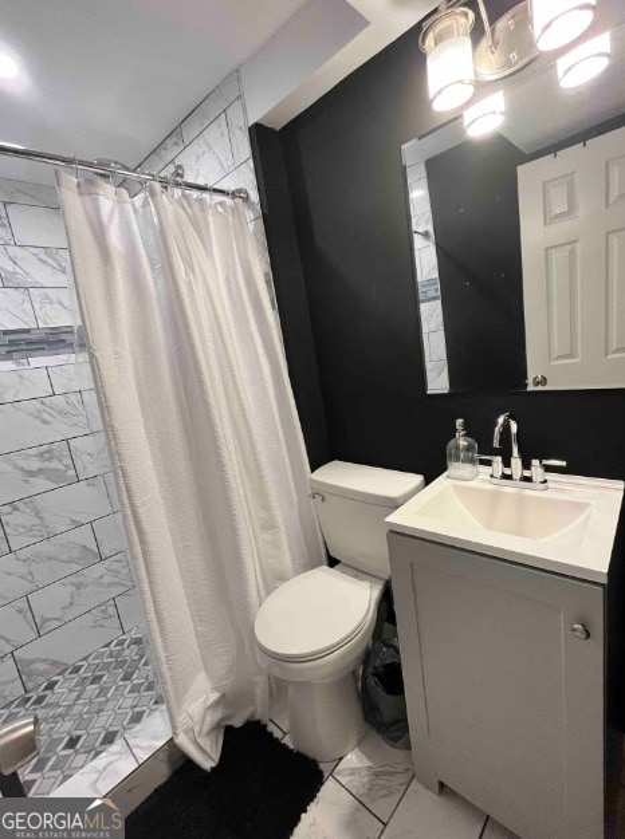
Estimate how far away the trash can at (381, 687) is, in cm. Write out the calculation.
Edge pixels: (381, 640), (391, 746)
Physical size ≈ 37.3 cm
Size in pixels = sqrt((391 - 381)^2 + (746 - 640)^2) = 106 px
Focal length ≈ 390 px
Distance from the camera = focal length * physical size / size in pixels = 390 * 37.3 / 106 = 137.2 cm
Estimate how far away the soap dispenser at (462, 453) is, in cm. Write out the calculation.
Edge pixels: (460, 418), (464, 481)
Physical size ≈ 20.5 cm
Size in pixels = sqrt((464 - 460)^2 + (481 - 418)^2) = 63 px
Distance from the camera = focal length * physical size / size in pixels = 390 * 20.5 / 63 = 126.9 cm
